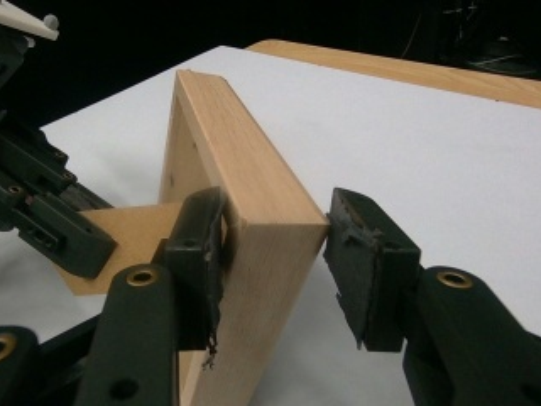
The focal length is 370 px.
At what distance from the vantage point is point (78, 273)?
161 mm

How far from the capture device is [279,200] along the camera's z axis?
0.328ft

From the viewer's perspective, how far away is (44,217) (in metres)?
0.15

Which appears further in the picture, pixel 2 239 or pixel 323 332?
pixel 2 239

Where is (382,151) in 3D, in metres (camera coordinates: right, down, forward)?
(0.091, -0.042, 0.308)

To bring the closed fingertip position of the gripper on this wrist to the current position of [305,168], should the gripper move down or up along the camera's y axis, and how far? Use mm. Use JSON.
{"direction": "up", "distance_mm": 35}

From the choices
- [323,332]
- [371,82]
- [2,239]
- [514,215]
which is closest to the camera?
[323,332]

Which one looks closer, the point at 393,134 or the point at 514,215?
the point at 514,215

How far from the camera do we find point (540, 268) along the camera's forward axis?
0.685ft

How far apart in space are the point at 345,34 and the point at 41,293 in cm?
146.9

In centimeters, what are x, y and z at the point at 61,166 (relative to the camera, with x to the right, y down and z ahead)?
(-11.9, -2.1, 19.9)

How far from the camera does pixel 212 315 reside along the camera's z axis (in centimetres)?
7.4

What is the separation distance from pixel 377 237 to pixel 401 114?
0.992 feet

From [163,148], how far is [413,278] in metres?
0.33

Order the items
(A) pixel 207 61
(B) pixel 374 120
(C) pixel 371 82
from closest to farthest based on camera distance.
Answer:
(B) pixel 374 120
(C) pixel 371 82
(A) pixel 207 61

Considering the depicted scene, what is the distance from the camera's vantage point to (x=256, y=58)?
51.6cm

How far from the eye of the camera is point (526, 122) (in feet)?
1.03

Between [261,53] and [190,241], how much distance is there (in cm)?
56.0

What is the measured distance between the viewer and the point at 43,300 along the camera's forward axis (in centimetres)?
23.1

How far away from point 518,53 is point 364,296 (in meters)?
2.01

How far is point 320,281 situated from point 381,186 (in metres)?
0.10

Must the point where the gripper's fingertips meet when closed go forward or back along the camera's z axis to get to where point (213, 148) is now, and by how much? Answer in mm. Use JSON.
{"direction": "forward", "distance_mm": 21}

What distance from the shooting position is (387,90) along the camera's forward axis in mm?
388

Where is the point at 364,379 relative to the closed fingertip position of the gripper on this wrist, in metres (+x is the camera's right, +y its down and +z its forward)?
(0.044, 0.076, 0.061)

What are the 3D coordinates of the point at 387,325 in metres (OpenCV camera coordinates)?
(0.024, 0.025, 0.077)

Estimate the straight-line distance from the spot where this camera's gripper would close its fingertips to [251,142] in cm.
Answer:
5.0

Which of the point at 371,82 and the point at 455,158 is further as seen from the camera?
the point at 371,82
